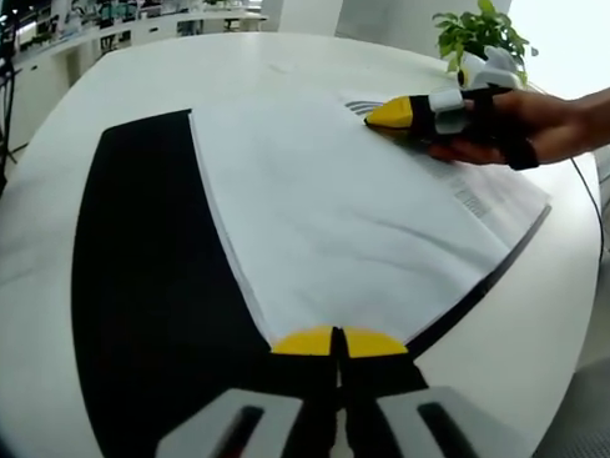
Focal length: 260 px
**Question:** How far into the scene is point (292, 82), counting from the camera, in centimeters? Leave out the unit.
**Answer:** 37.0

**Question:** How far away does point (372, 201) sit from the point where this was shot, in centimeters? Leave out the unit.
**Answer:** 19.0

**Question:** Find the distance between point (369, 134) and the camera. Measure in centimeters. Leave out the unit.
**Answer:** 26.1

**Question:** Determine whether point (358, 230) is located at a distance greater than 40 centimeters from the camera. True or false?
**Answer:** false

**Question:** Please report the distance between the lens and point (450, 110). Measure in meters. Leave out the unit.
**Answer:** 0.197

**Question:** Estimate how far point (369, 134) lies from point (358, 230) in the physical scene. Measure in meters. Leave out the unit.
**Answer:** 0.140

